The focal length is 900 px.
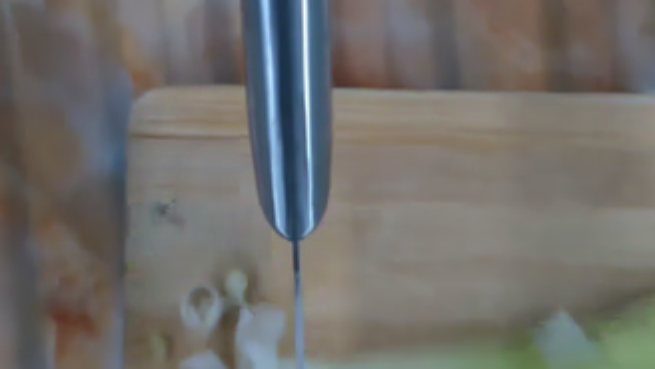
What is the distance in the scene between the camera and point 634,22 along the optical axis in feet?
1.08

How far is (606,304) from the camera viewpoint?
314 millimetres

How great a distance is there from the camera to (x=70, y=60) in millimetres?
324

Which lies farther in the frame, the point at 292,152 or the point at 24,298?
the point at 24,298

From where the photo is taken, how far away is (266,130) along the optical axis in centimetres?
16.2

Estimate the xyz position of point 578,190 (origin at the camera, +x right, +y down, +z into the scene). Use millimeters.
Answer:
(87, 2, 314)

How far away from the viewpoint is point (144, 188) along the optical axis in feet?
1.01

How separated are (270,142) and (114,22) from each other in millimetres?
182

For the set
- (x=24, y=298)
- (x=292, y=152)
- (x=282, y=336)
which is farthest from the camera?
(x=24, y=298)

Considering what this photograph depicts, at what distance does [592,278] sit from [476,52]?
9.0cm

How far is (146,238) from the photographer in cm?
30.8

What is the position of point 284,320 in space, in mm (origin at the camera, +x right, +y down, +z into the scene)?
(-15, 46, 304)

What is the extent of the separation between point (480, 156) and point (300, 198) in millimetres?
159

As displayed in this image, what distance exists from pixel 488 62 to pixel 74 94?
15.0 cm

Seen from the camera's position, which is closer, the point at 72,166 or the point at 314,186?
the point at 314,186

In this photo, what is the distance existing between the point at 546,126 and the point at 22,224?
0.19 m

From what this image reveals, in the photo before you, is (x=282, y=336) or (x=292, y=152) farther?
(x=282, y=336)

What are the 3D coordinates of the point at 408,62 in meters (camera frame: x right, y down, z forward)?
(0.029, -0.044, 0.327)

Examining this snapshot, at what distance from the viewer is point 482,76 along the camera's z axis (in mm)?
328

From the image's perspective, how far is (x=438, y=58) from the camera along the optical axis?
328 millimetres

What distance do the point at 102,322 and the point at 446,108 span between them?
145 mm

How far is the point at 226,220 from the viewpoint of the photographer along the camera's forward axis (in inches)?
12.13

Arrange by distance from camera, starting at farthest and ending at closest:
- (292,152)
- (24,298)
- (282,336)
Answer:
(24,298) > (282,336) > (292,152)
